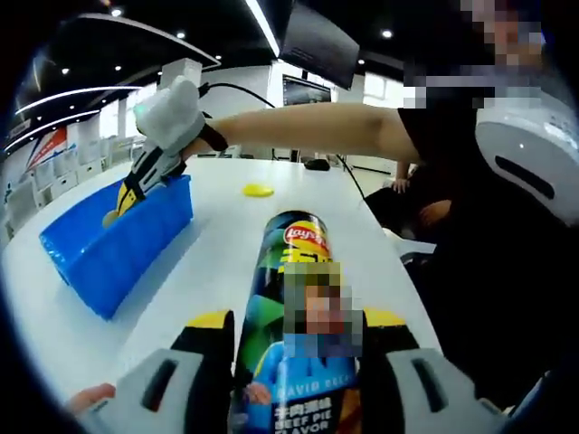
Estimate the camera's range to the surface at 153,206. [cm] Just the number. 17.7
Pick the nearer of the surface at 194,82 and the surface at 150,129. surface at 150,129
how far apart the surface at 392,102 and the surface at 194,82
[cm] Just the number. 501.1
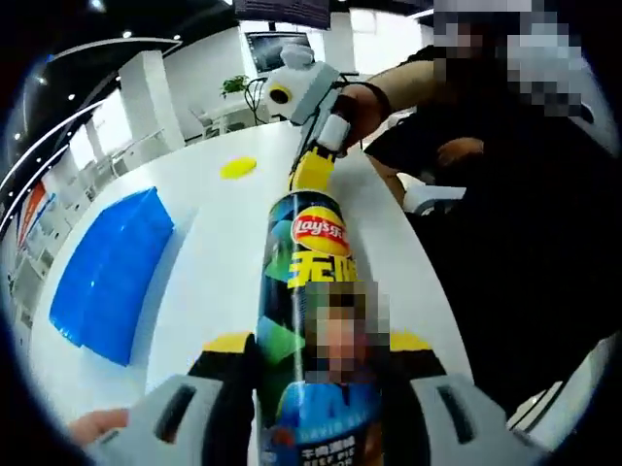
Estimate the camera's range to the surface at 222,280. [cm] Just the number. 18.6
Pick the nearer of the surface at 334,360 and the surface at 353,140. surface at 334,360
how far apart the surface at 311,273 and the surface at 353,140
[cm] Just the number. 19.5
